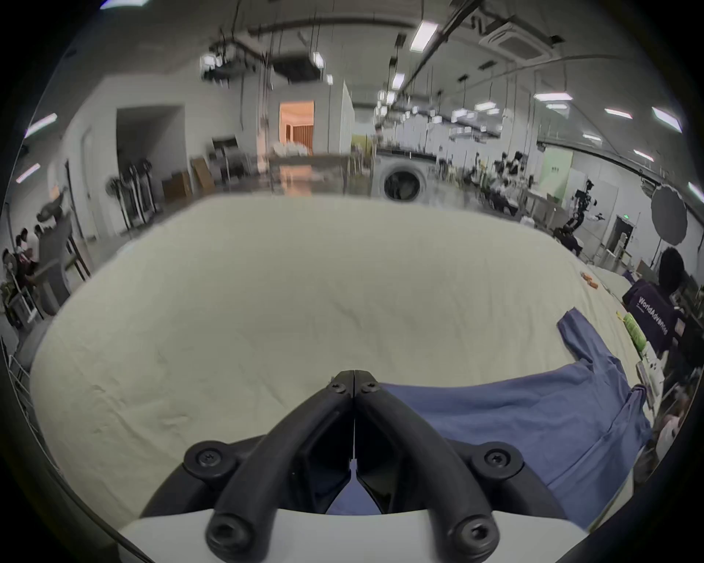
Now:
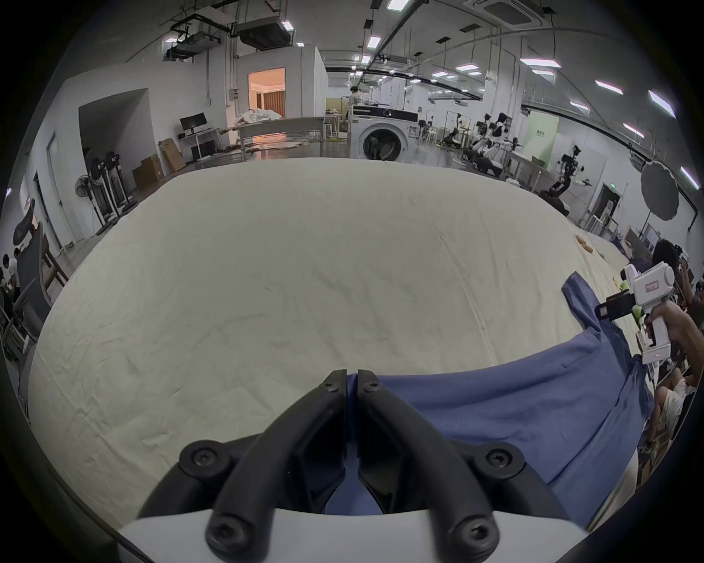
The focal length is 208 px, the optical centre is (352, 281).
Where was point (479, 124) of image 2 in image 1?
[496, 163]
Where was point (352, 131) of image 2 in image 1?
[374, 170]
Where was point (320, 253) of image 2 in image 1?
[336, 283]
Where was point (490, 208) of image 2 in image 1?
[496, 249]
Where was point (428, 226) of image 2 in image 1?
[434, 266]
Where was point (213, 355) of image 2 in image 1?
[238, 356]
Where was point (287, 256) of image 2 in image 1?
[308, 284]
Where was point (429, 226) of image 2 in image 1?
[435, 266]
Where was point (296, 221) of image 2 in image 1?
[318, 254]
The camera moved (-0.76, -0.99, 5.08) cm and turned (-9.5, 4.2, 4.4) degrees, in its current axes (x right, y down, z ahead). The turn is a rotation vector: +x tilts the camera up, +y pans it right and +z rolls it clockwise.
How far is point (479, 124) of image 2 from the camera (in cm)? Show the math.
In image 1: (496, 163)
Lens distortion: too large to triangulate
Estimated depth ≈ 383.0 cm
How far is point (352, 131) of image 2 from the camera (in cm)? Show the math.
In image 1: (374, 170)
Lens distortion: too large to triangulate
Estimated depth ≈ 149.2 cm
